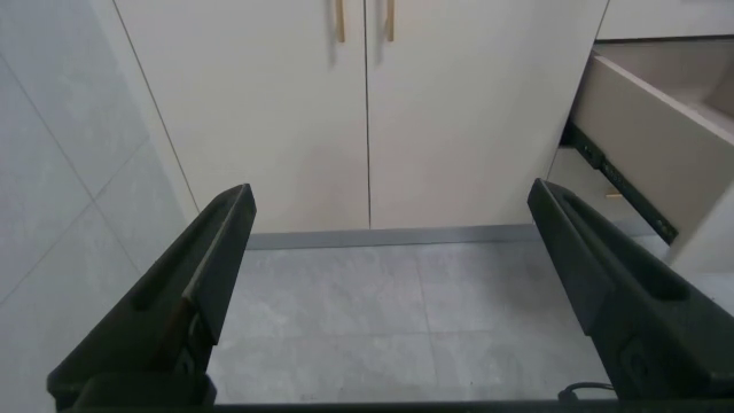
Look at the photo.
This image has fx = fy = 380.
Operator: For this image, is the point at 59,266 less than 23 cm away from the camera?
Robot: nope
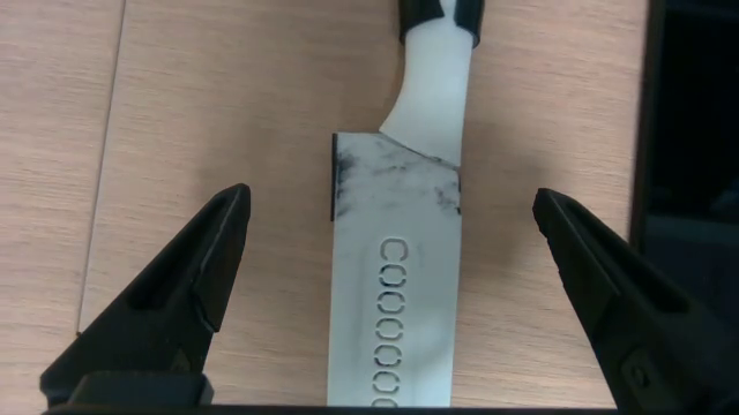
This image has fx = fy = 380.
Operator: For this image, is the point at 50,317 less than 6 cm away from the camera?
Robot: nope
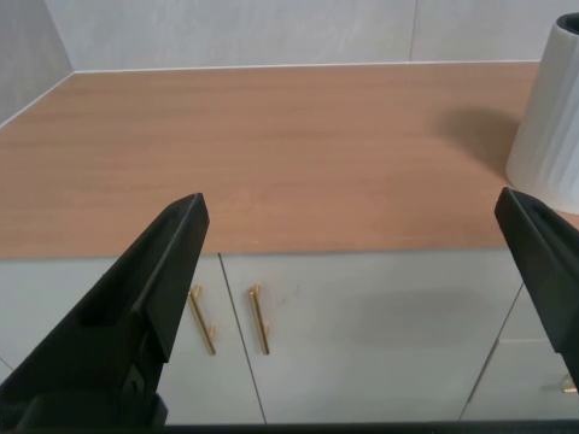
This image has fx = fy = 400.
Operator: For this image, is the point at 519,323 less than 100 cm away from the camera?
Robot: yep
